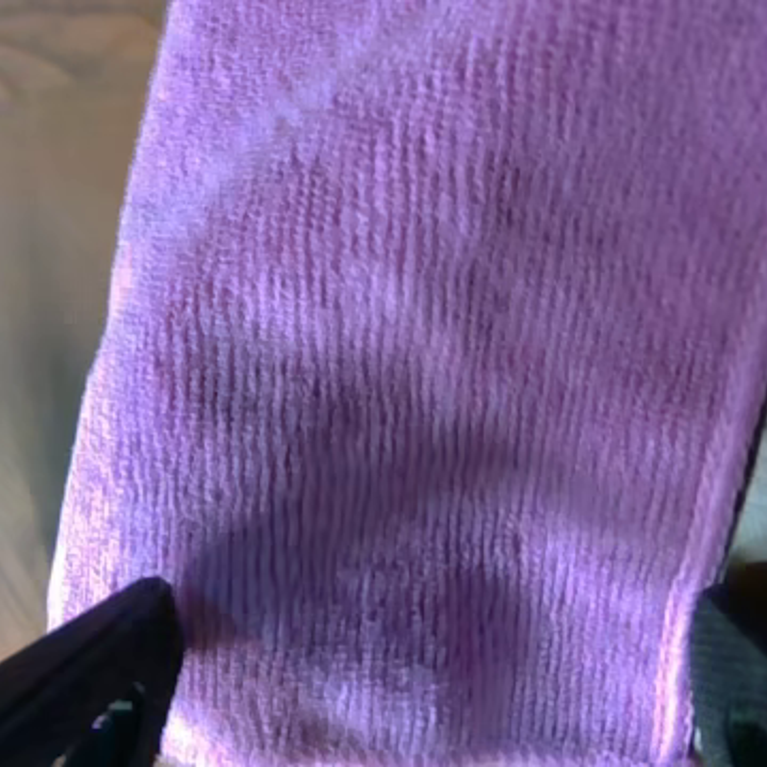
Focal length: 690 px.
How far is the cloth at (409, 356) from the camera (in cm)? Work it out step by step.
True size ~ 9.2 cm
Endpoints: (110, 294), (755, 428)
Apparent size = sqrt((755 - 110)**2 + (428 - 294)**2) = 659 px
Distance = focal length * true size / apparent size = 690 * 9.2 / 659 = 9.6 cm
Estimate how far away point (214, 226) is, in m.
0.098
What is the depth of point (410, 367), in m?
0.096
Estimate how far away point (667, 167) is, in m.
0.083
